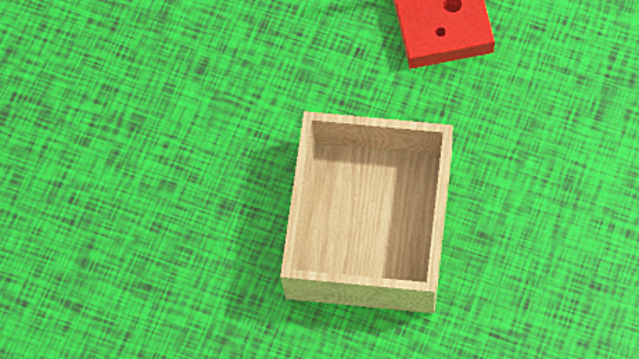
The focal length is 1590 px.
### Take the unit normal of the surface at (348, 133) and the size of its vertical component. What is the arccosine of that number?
about 90 degrees

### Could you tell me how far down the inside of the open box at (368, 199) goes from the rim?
about 2.7 cm

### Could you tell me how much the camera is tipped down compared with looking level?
about 66 degrees

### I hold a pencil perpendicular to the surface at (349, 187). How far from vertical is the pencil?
about 0 degrees

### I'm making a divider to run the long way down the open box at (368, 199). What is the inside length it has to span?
about 7.9 cm

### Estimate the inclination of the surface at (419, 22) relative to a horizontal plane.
about 0 degrees

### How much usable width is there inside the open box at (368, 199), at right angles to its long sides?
about 6.5 cm

